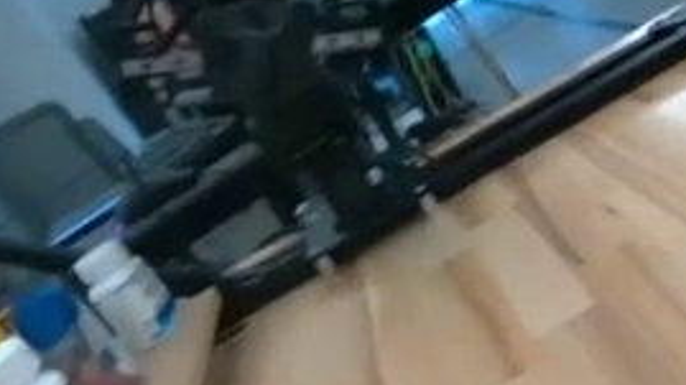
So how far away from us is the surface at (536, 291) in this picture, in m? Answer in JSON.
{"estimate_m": 0.504}
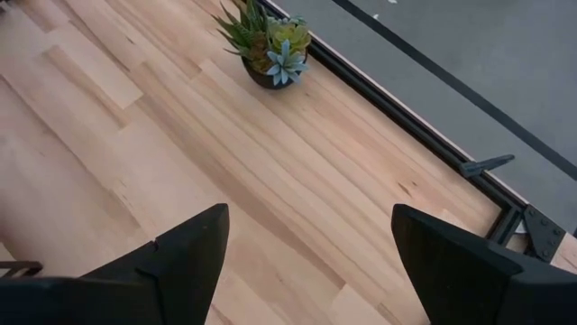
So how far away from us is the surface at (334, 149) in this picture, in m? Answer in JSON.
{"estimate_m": 0.465}
